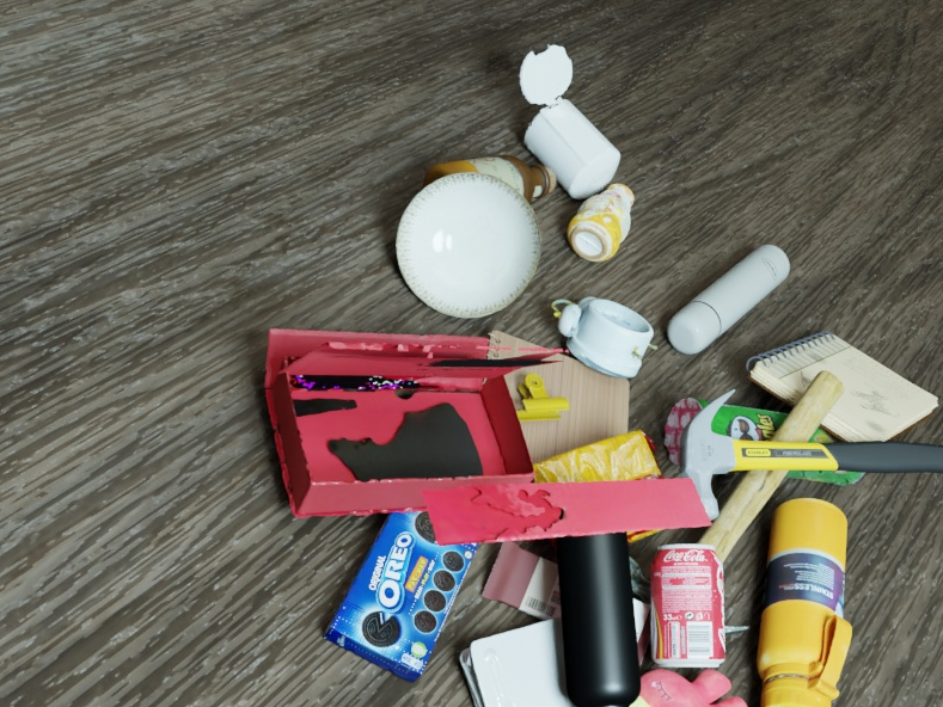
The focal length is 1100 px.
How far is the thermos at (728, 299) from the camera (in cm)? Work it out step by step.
Edges: (672, 346), (784, 252)
Real size across the view ≈ 17.2 cm
Size in pixels = √((784 - 672)² + (346 - 252)²) = 146 px
Depth = focal length × real size / size in pixels = 1100 × 17.2 / 146 = 129.6 cm
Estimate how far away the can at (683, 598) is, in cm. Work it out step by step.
Edges: (688, 543), (688, 667)
Real size across the view ≈ 10.9 cm
Size in pixels = 667 - 543 = 124 px
Depth = focal length × real size / size in pixels = 1100 × 10.9 / 124 = 96.7 cm
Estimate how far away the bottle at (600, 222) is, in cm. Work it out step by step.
Edges: (627, 186), (580, 257)
Real size across the view ≈ 9.9 cm
Size in pixels = √((627 - 580)² + (257 - 186)²) = 85 px
Depth = focal length × real size / size in pixels = 1100 × 9.9 / 85 = 128.1 cm
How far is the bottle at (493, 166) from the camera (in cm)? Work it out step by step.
Edges: (432, 166), (555, 185)
Real size across the view ≈ 13.7 cm
Size in pixels = √((555 - 432)² + (185 - 166)²) = 124 px
Depth = focal length × real size / size in pixels = 1100 × 13.7 / 124 = 121.5 cm
